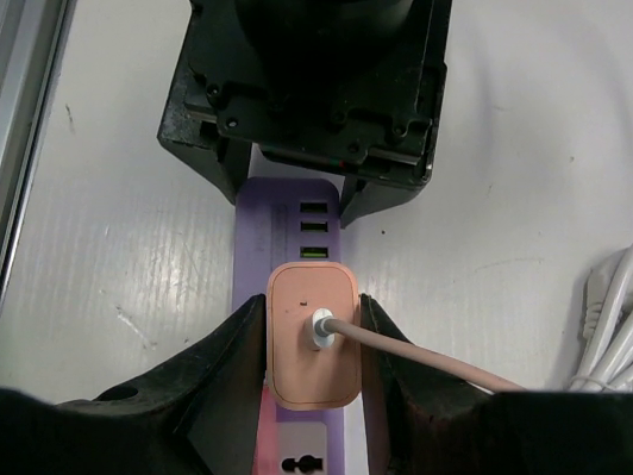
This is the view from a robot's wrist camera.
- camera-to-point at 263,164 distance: 258 millimeters
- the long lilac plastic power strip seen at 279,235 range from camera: 215 millimeters
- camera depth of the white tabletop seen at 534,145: 276 millimeters
